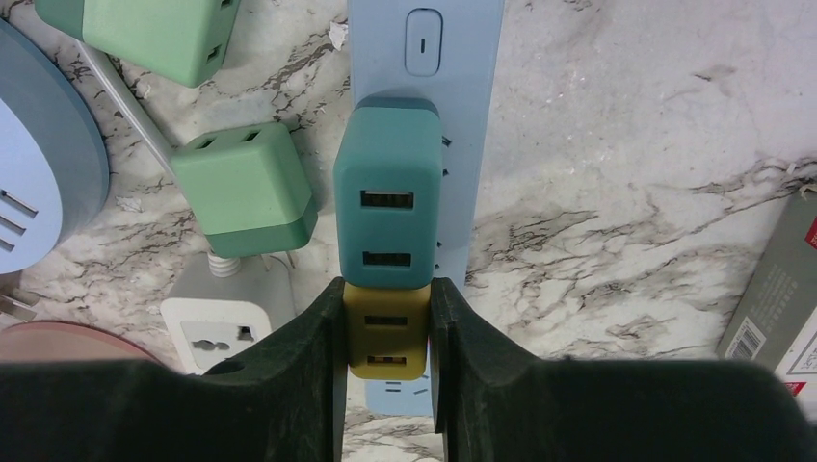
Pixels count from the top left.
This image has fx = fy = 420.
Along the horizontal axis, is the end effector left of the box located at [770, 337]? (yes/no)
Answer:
yes
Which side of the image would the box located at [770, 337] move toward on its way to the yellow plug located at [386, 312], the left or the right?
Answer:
left
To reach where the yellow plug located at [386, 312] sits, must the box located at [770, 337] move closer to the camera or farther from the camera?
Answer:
closer
